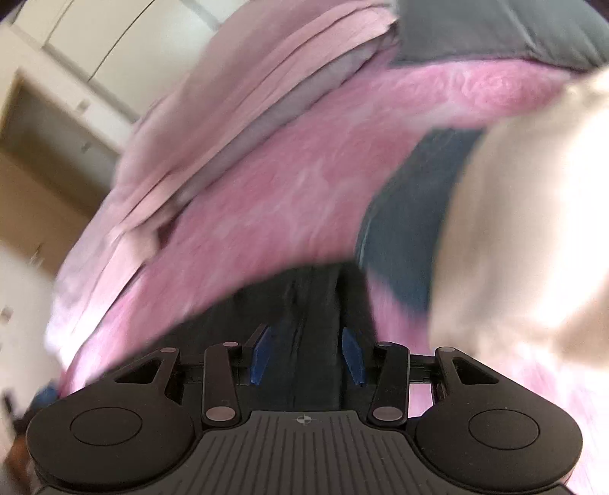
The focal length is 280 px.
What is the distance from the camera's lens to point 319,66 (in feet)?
1.18

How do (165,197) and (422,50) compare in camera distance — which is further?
(165,197)

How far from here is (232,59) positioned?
0.36 m

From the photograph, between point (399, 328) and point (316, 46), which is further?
point (316, 46)

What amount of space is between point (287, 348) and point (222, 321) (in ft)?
0.34

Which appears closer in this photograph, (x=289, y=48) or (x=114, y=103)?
(x=289, y=48)

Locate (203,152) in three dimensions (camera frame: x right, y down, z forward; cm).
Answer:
(-18.4, -20.5, 47.6)

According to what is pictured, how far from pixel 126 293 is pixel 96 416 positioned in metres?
0.69

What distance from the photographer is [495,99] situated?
0.20 metres

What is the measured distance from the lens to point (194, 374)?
83mm

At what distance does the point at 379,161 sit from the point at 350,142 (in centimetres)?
6.7

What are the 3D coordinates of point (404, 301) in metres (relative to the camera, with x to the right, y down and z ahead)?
(0.069, 0.026, 0.189)

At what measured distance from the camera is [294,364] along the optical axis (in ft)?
0.72

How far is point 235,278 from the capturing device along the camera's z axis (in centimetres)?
33.5

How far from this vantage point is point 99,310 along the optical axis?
2.257ft

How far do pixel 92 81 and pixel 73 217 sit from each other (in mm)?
1145

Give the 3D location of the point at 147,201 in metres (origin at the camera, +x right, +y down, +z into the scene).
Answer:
(-0.333, -0.134, 0.535)

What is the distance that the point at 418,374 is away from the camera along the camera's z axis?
0.08 meters

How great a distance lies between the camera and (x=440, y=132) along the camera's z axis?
9.22 inches

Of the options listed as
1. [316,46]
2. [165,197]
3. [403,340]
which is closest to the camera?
[403,340]

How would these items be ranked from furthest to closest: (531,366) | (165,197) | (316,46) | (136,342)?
(165,197)
(136,342)
(316,46)
(531,366)

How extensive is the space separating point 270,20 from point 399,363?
0.47 m

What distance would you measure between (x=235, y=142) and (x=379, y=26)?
0.32 m
